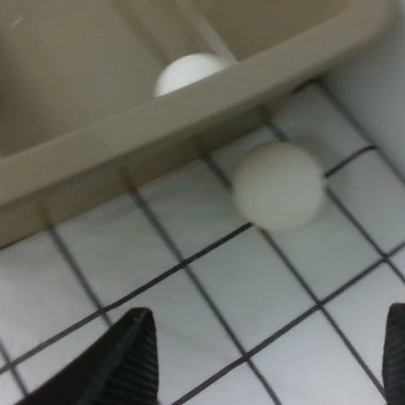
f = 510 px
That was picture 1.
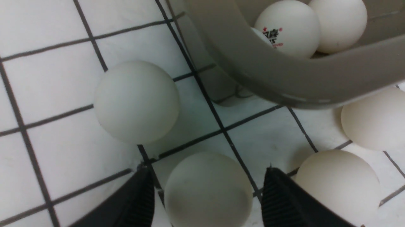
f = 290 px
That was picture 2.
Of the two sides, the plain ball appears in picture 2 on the left.
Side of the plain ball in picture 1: right.
